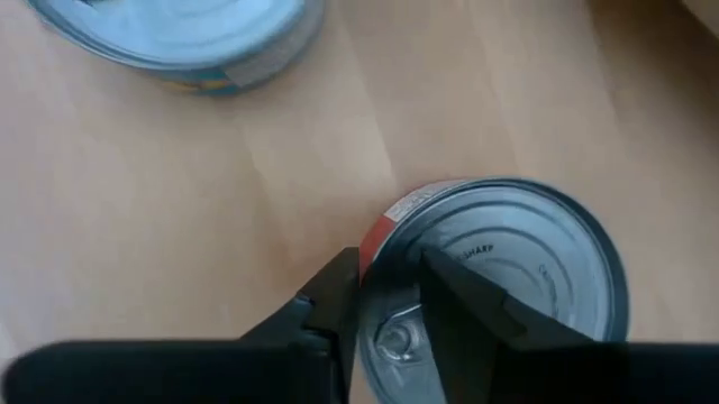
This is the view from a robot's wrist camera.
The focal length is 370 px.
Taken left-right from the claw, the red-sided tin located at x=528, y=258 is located 0.036 m right.
